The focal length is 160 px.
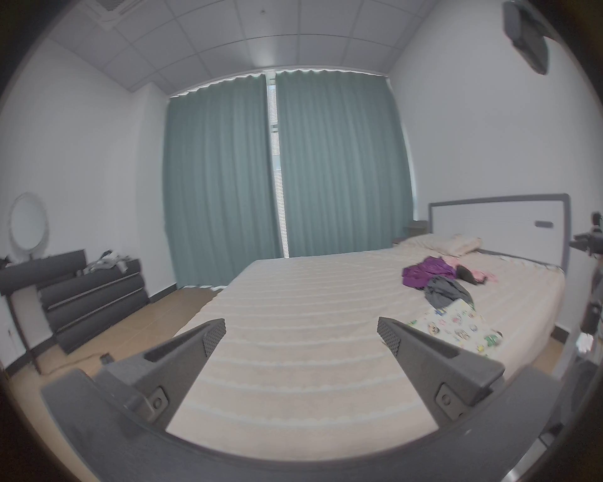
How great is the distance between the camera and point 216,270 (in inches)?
76.74

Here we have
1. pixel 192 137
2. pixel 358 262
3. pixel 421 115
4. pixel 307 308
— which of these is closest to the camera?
pixel 307 308

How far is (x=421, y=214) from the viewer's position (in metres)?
1.755

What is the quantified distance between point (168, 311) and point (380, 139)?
124.75 inches

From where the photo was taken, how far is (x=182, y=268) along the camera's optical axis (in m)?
1.911

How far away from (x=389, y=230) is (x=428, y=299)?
1.602 m

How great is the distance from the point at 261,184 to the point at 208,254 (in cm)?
109.8

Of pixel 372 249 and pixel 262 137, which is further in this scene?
pixel 372 249

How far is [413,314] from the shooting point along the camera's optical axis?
467 mm

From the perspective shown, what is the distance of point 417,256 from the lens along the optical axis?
1119 mm

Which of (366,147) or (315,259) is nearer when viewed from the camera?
(315,259)

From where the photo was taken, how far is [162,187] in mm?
1694

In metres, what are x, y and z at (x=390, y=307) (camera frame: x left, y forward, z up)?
(-0.341, 0.543, -0.252)

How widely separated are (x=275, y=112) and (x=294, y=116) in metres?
0.238

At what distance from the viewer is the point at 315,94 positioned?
1.639m

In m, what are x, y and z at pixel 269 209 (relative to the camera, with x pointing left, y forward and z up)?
(0.355, 1.830, 0.365)

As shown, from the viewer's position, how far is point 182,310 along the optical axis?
1.360m

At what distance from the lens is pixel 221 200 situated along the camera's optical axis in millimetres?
1796

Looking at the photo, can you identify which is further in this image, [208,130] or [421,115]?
[208,130]

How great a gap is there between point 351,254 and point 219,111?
2.361m

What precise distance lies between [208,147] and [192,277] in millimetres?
1714

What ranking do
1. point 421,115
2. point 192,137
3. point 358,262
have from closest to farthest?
point 358,262
point 421,115
point 192,137

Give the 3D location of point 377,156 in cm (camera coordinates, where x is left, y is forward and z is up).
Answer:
(-95.7, 178.4, 106.0)
